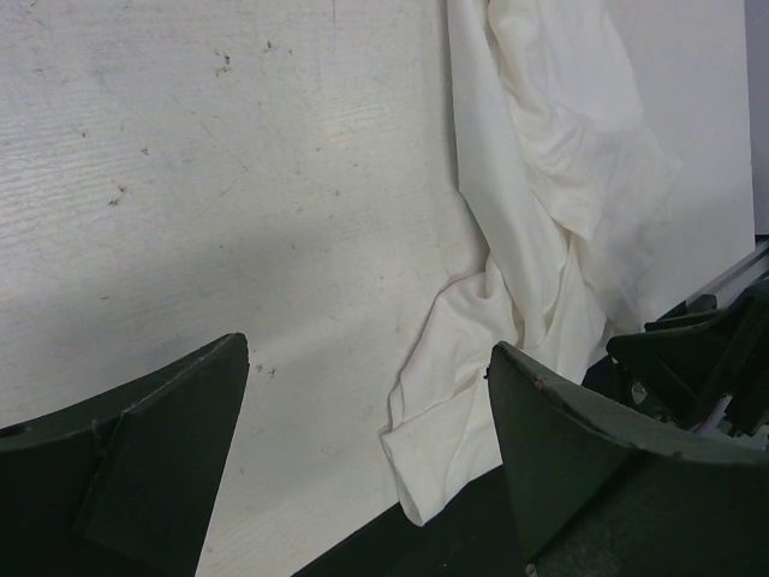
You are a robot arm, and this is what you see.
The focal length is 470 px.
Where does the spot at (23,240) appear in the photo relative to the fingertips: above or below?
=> above
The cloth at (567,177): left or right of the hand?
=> right
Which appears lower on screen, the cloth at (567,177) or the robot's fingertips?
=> the robot's fingertips
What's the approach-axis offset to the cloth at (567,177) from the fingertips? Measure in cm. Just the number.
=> 18.4
